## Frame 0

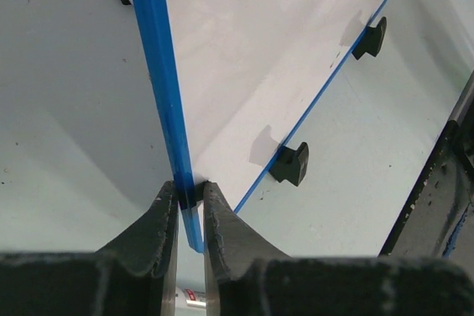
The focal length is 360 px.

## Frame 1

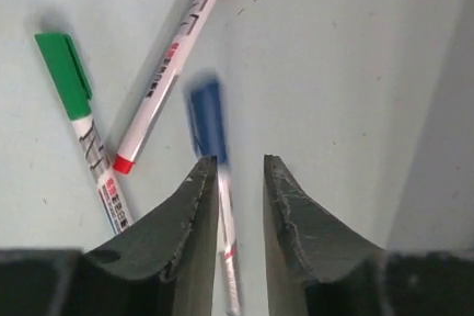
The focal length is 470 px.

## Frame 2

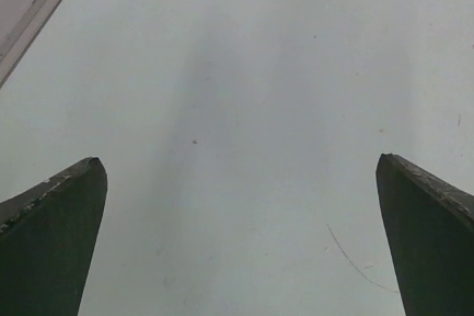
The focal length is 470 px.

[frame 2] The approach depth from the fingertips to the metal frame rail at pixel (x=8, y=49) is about 19.5 centimeters.
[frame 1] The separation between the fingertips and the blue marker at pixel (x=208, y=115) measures 10.2 centimeters.
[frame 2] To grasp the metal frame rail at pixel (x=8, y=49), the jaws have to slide left.
